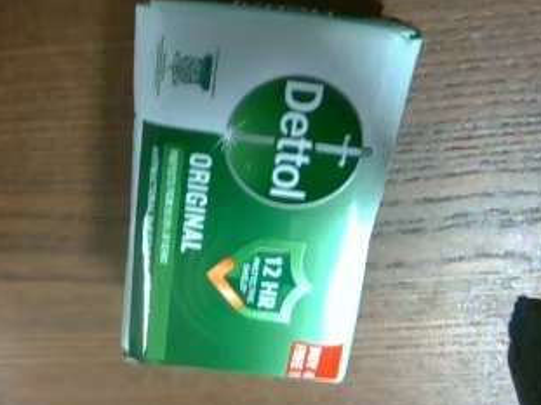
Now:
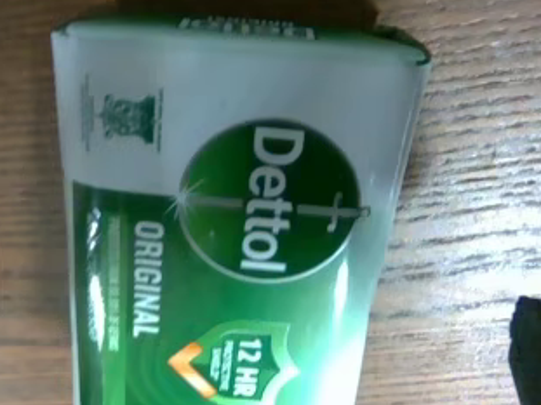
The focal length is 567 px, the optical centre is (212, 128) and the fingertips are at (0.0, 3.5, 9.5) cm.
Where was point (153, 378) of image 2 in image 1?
[193, 289]
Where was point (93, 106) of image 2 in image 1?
[165, 60]
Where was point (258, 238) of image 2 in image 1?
[284, 170]
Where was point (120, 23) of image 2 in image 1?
[189, 0]
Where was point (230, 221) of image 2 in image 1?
[264, 155]
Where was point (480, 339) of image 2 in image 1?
[463, 290]
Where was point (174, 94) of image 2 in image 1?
[228, 53]
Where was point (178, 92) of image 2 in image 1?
[230, 52]
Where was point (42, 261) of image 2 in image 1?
[99, 206]
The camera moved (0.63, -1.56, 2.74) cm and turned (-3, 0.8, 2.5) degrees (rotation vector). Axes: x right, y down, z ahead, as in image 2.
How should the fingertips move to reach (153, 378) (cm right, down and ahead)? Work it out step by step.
Match in image 1: (193, 289)
Lens distortion: small
With the camera's turn undone = (193, 289) rotated by (3, -0.8, -2.5) degrees = (192, 258)
Parallax in y = 258 − 378 = -120 px
Pixels from centre = 258 − 128 = 130 px
Depth = (focal length × move down − pixels from centre × move ahead) ÷ parallax = (567 × (-1.56) − 130 × 2.74) ÷ (-120) = (-884.52 − 356.2) ÷ (-120) = -1240.72 ÷ (-120) = 10.3 cm
Right of the camera = (x − centre x) × depth ÷ focal length = (153 − 212) × 10.3 ÷ 567 = -1.1 cm
Down from the camera = (y − centre y) × depth ÷ focal length = (378 − 128) × 10.3 ÷ 567 = 4.5 cm
Offset = (right, down, depth) − fingertips = (-1.1, 4.5, 10.3) − (0.0, 3.5, 9.5) = (-1.1, 1.0, 0.8) cm
Between the fingers? maybe
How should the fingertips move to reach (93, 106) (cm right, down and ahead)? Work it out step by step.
Match in image 1: (165, 60)
Lens distortion: small
With the camera's turn undone = (165, 60) rotated by (3, -0.8, -2.5) degrees = (153, 32)
Parallax in y = 32 − 106 = -74 px
Pixels from centre = 32 − 128 = -96 px
Depth = (focal length × move down − pixels from centre × move ahead) ÷ parallax = (567 × (-1.56) − (-96) × 2.74) ÷ (-74) = (-884.52 − (-263.04)) ÷ (-74) = -621.48 ÷ (-74) = 8.4 cm
Right of the camera = (x − centre x) × depth ÷ focal length = (93 − 212) × 8.4 ÷ 567 = -1.8 cm
Down from the camera = (y − centre y) × depth ÷ focal length = (106 − 128) × 8.4 ÷ 567 = -0.3 cm
Offset = (right, down, depth) − fingertips = (-1.8, -0.3, 8.4) − (0.0, 3.5, 9.5) = (-1.8, -3.8, -1.1) cm
Between the fingers? no
